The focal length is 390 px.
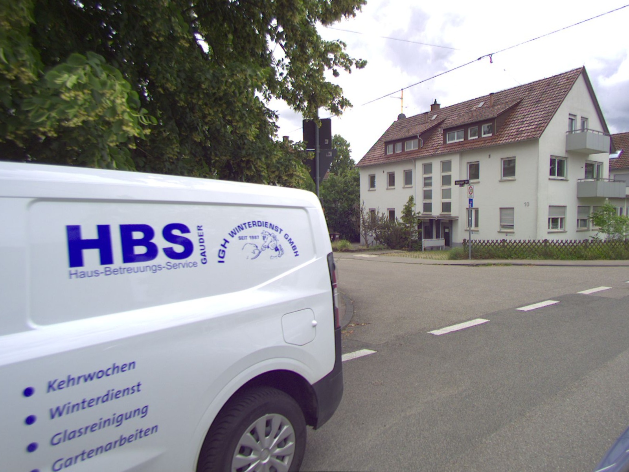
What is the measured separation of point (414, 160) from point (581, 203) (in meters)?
11.5

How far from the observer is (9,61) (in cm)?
233

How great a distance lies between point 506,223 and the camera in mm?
23893

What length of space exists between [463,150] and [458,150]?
52cm

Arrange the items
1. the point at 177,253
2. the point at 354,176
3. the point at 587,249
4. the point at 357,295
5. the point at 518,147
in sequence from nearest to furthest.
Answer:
the point at 177,253 < the point at 357,295 < the point at 587,249 < the point at 518,147 < the point at 354,176

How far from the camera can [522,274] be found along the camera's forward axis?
40.5ft

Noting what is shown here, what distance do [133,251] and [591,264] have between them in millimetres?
17801

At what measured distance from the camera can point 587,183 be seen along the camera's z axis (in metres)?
23.8

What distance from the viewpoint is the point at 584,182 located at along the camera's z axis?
23945mm

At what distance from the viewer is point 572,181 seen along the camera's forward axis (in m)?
23.6

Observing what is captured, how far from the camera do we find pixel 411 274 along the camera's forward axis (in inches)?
532

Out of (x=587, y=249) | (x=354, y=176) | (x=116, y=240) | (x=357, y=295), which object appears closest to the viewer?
(x=116, y=240)

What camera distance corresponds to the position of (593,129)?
24.7 meters

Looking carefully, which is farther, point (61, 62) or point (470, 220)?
point (470, 220)

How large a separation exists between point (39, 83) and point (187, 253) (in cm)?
157

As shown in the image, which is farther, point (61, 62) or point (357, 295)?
point (357, 295)

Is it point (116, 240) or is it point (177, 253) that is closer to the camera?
point (116, 240)

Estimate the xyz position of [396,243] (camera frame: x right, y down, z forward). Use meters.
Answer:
(5.54, 0.49, 26.15)

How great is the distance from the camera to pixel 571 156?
2347cm

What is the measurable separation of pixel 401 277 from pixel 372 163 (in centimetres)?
2238

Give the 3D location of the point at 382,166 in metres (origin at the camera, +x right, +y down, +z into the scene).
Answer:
(5.95, -5.86, 33.69)

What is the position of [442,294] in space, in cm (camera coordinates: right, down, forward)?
(309, 135, 932)

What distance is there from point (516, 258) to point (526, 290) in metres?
8.56
